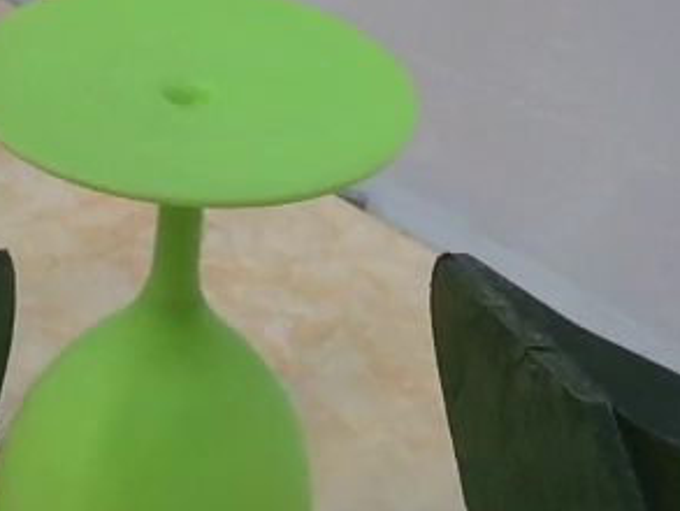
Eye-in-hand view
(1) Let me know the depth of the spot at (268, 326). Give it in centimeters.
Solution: 45.3 cm
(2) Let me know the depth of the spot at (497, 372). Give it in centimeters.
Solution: 11.8 cm
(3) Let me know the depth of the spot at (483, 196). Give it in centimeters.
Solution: 50.8 cm
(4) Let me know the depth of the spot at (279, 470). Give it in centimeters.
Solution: 20.0 cm
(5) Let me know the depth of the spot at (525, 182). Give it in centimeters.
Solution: 48.5 cm
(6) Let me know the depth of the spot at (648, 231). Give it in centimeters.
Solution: 45.2 cm
